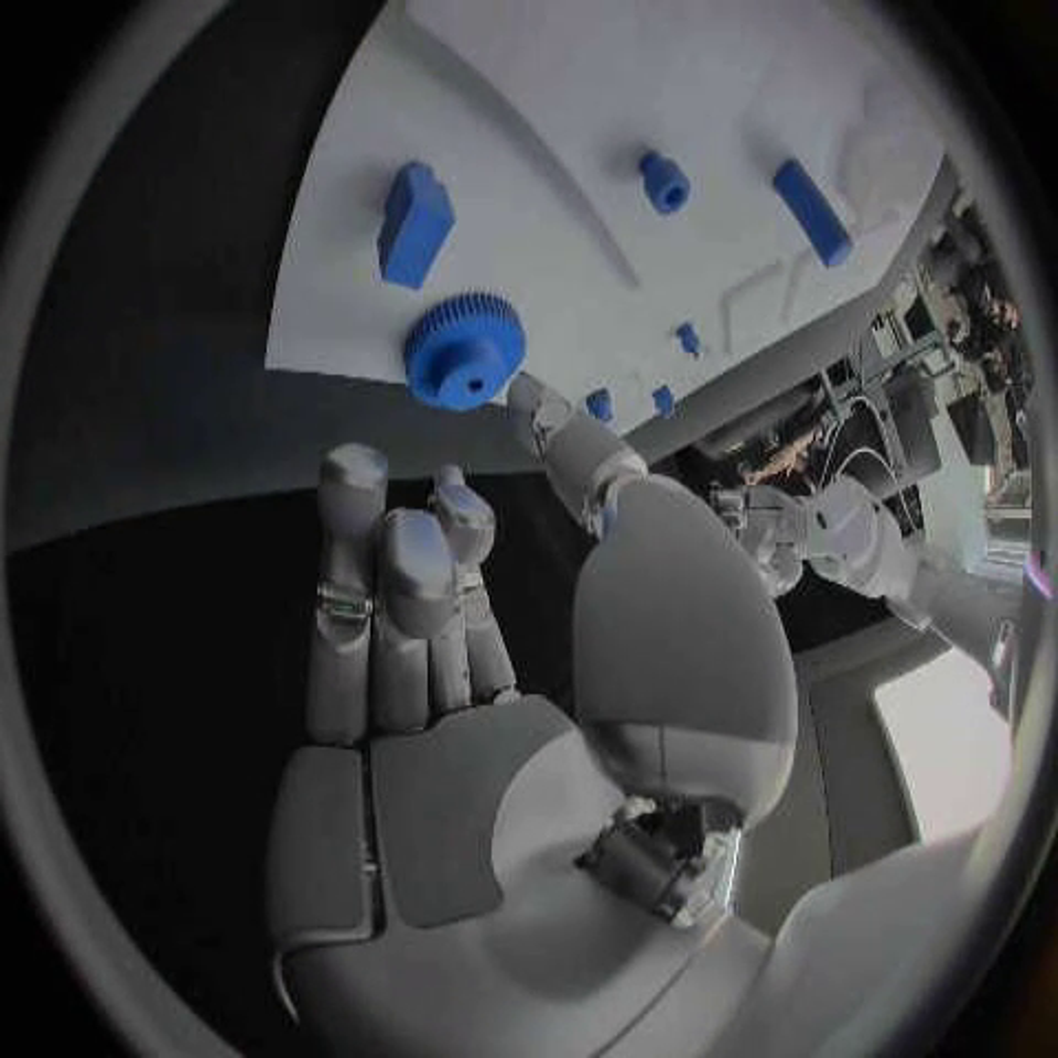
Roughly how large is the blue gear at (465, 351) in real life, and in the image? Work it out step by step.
Actual size ~ 4.7 cm
Edge pixels: (465, 294), (465, 408)
Apparent size = 408 - 294 = 114 px
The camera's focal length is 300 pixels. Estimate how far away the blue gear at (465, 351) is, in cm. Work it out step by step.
Distance from the camera = focal length * actual size / apparent size = 300 * 4.7 / 114 = 12.4 cm
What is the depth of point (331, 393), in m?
0.14
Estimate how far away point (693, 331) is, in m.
0.18
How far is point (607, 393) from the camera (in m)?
0.24
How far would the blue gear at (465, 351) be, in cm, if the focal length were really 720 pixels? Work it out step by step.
Distance from the camera = focal length * actual size / apparent size = 720 * 4.7 / 114 = 29.7 cm
